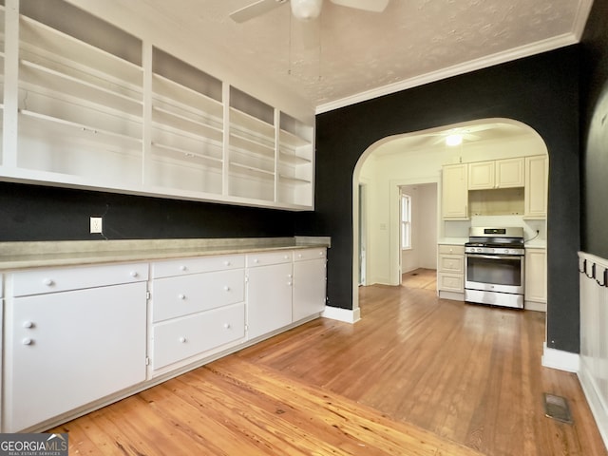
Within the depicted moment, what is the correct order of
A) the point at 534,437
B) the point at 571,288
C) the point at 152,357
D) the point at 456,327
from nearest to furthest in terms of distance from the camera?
the point at 534,437
the point at 152,357
the point at 571,288
the point at 456,327

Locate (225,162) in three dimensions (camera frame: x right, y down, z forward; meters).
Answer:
(-0.75, -0.62, 2.69)

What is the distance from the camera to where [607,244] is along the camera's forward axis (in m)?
1.60

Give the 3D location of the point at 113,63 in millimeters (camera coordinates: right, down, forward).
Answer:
(-1402, -1213, 2078)

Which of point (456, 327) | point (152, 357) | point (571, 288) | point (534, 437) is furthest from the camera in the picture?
point (456, 327)

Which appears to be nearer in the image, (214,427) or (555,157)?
(214,427)

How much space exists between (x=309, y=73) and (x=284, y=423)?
3.05 m

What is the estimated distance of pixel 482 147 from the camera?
4941mm

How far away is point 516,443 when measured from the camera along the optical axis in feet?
4.91

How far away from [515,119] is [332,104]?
6.49 feet

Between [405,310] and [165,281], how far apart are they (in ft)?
10.7

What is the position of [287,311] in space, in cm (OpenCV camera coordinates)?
(-18, 90, 307)

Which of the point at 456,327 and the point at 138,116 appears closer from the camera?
the point at 138,116

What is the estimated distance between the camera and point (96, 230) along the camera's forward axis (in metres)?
2.15

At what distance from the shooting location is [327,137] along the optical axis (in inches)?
147

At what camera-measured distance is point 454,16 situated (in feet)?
7.02

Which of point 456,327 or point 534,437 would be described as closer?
point 534,437

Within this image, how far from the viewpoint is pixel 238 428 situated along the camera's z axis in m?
1.59

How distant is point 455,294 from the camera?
15.6 ft

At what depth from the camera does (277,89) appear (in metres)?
3.21

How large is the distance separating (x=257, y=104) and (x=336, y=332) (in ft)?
9.15

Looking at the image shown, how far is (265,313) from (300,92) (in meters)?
2.56

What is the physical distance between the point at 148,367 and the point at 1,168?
1.46 metres
